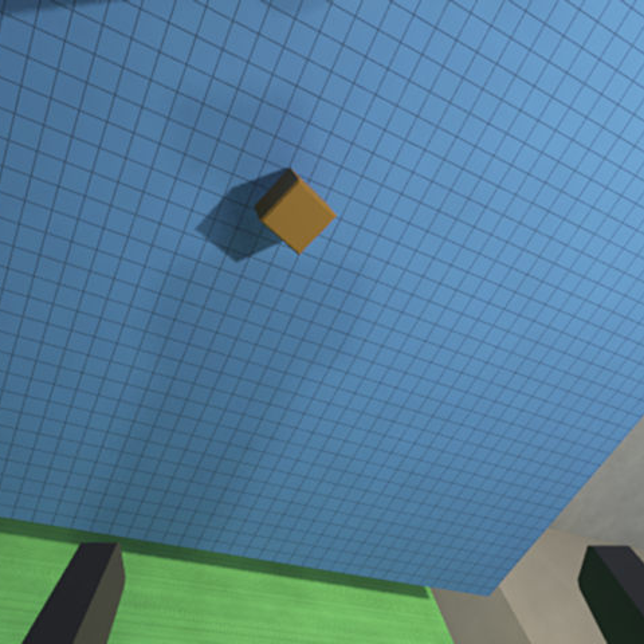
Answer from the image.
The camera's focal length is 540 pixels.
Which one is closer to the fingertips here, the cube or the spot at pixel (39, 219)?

The closer one is the cube.

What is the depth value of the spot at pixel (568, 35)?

The camera is 0.309 m from the spot at pixel (568, 35).

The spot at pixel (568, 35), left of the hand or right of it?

Right!

